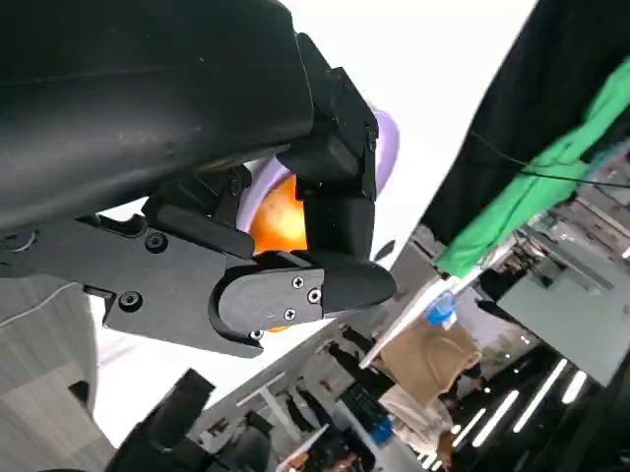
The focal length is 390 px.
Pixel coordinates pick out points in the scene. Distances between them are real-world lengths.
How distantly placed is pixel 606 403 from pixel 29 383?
423.7cm

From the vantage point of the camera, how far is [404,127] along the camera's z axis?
0.438 meters

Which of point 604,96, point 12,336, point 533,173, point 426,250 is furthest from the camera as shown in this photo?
point 12,336

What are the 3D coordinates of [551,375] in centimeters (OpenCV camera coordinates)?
(253.0, 151.3, 419.4)

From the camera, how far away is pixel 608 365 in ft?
3.371

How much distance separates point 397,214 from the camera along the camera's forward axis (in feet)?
2.089

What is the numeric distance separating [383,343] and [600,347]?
61.2 centimetres

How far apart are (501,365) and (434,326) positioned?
4061mm

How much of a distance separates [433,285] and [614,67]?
616 millimetres

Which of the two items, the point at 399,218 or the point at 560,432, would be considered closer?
the point at 399,218

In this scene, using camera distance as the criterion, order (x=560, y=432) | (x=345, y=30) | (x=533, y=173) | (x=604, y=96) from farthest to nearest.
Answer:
(x=560, y=432) → (x=533, y=173) → (x=604, y=96) → (x=345, y=30)

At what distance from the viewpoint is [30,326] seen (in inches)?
47.01

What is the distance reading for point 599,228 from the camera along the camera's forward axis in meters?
4.531

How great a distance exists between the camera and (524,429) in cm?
410.6

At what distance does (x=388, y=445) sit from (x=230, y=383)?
408.2 cm

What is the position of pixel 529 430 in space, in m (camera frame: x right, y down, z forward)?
(2.224, 2.065, 4.084)

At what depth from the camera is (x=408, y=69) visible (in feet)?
1.187

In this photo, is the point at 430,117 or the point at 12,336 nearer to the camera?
the point at 430,117

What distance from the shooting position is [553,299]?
1213 mm

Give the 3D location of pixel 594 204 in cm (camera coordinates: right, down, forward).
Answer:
(340.5, -41.9, 477.0)

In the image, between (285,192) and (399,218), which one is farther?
(399,218)

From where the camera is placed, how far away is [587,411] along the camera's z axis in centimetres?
362.7

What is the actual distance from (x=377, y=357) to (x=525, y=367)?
4.111 meters
